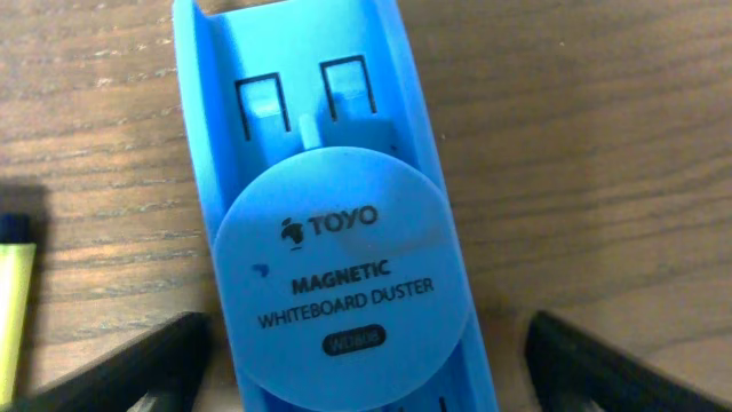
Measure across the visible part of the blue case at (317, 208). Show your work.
True size ≈ 5.1 cm
Endpoints: (208, 231), (444, 183)
Size in pixels = √((444 - 208)² + (231 - 183)²) = 241 px
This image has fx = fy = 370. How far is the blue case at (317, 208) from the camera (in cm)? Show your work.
Depth = focal length · true size / size in pixels = 370 · 5.1 / 241 = 7.8 cm
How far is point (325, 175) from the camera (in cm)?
7.5
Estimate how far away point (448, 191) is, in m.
0.105
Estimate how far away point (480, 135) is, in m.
0.106
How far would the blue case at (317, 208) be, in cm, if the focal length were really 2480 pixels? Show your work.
Depth = focal length · true size / size in pixels = 2480 · 5.1 / 241 = 52.5 cm
